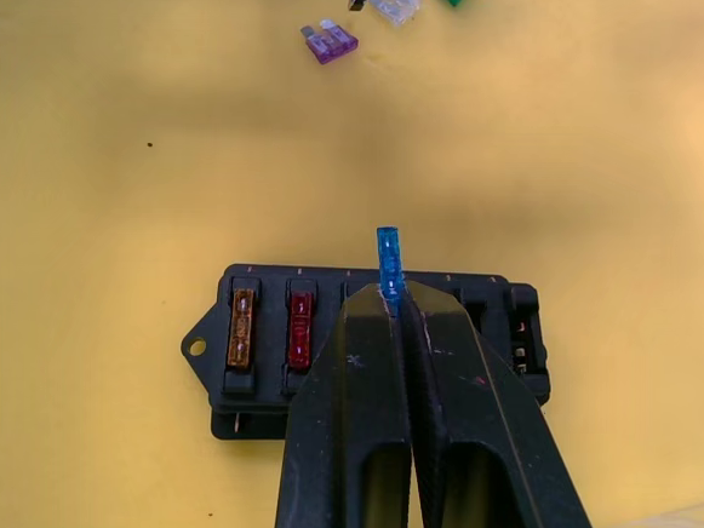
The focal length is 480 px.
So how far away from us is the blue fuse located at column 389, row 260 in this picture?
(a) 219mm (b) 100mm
b
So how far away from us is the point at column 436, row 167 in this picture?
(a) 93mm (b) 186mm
b
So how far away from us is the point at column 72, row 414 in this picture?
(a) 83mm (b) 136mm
b
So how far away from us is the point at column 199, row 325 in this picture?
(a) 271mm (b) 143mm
b
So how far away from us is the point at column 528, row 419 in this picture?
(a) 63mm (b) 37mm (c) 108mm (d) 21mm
a
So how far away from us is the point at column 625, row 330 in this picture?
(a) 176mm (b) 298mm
a
